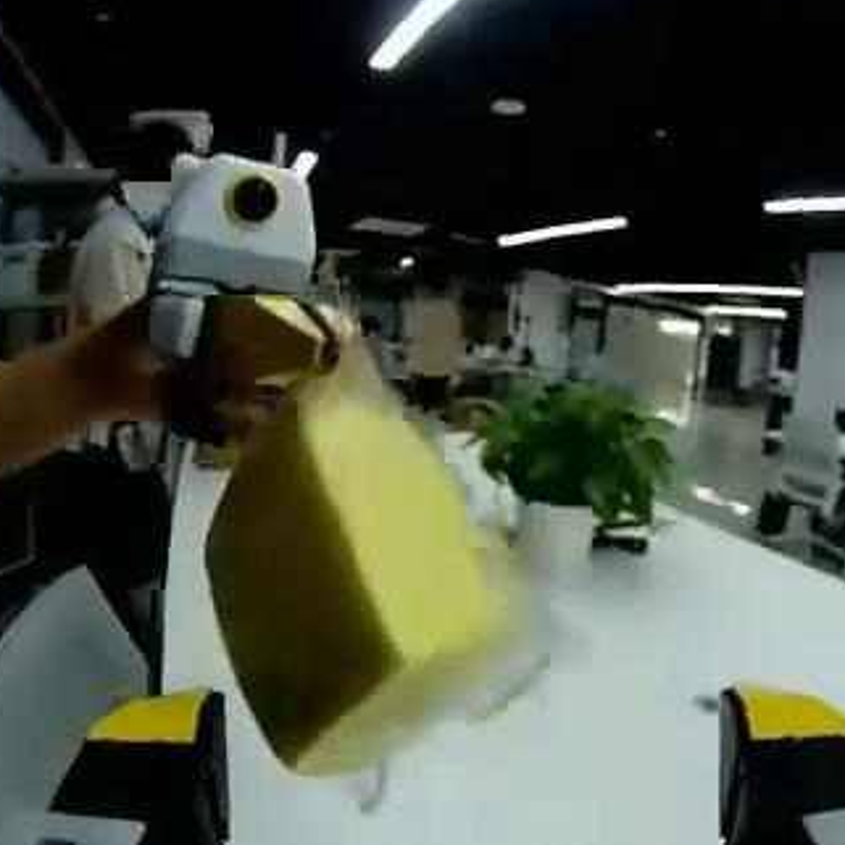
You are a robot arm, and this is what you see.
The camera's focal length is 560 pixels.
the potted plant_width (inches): 11.1
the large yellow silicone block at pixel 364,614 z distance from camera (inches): 4.1
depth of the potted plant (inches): 34.9
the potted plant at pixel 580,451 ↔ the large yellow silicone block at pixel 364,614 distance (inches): 31.8
